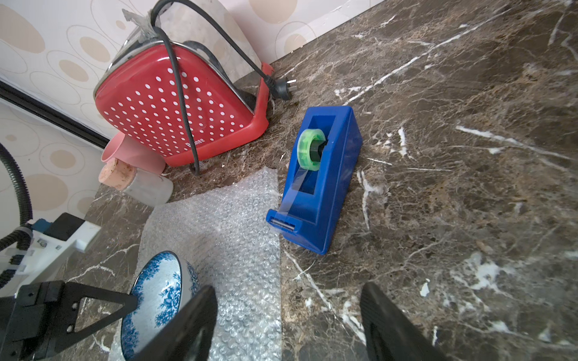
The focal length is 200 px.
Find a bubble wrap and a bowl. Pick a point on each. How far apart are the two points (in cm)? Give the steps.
Bubble wrap: pixel (211, 227), depth ≈ 34.3 cm
Bowl: pixel (163, 288), depth ≈ 28.6 cm
Gap in the image plane ≈ 8.3 cm
Depth gap = 34.3 − 28.6 = 5.7 cm
Straight-line distance = √(gap in the image plane² + depth gap²) = √(8.3² + 5.7²) = 10.1 cm
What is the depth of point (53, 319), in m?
0.216
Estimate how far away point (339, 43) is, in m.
0.391
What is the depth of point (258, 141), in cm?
38.0
